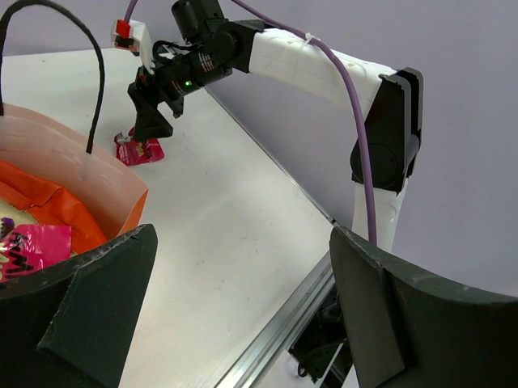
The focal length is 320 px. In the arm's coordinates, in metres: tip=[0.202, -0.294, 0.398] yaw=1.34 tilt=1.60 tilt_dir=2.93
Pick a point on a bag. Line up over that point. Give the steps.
Bag: pixel (38, 145)
Spot straight below the gripper: (108, 382)
Offset right in the picture ≈ -0.139 m
Offset up in the picture ≈ 0.131 m
Picture right, in the arm's axes = (cos(yaw), sin(yaw)) = (cos(1.34), sin(1.34)) = (0.229, 0.973)
Picture up, in the arm's axes = (-sin(yaw), cos(yaw)) = (-0.973, 0.229)
Move = offset right × picture right + offset up × picture up = -0.139 × (0.229, 0.973) + 0.131 × (-0.973, 0.229) = (-0.159, -0.105) m
Goal = tip + move = (0.202, -0.294) + (-0.159, -0.105) = (0.043, -0.399) m
Distance to move = √((-0.159)² + (-0.105)²) = 0.191 m
Lined up already (within 0.02 m)? 0.191 ≥ 0.02, so no
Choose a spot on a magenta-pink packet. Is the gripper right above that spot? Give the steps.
Magenta-pink packet: pixel (31, 248)
Spot straight below the gripper: (108, 382)
Offset right in the picture ≈ -0.101 m
Offset up in the picture ≈ 0.030 m
Picture right, in the arm's axes = (cos(yaw), sin(yaw)) = (cos(1.34), sin(1.34)) = (0.229, 0.973)
Picture up, in the arm's axes = (-sin(yaw), cos(yaw)) = (-0.973, 0.229)
Move = offset right × picture right + offset up × picture up = -0.101 × (0.229, 0.973) + 0.030 × (-0.973, 0.229) = (-0.052, -0.091) m
Goal = tip + move = (0.202, -0.294) + (-0.052, -0.091) = (0.150, -0.385) m
Distance to move = √((-0.052)² + (-0.091)²) = 0.105 m
Lined up (within 0.02 m)? 0.105 ≥ 0.02, so no
